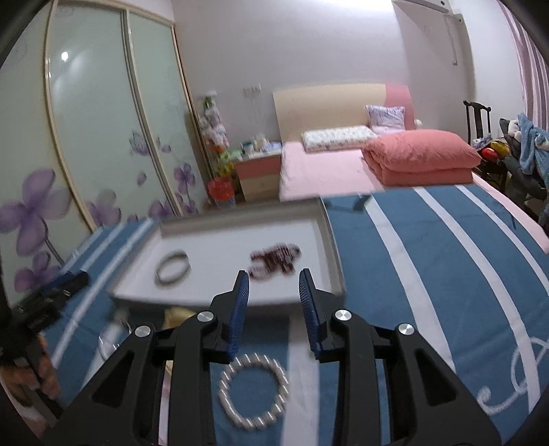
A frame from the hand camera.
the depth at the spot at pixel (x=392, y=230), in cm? 29.3 cm
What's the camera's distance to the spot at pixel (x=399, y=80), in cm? 160.0 cm
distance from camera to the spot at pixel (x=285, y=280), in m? 0.257 m
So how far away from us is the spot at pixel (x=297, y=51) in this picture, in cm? 160.6 cm
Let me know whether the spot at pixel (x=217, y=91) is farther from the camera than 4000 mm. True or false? false
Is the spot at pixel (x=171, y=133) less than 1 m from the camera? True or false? false
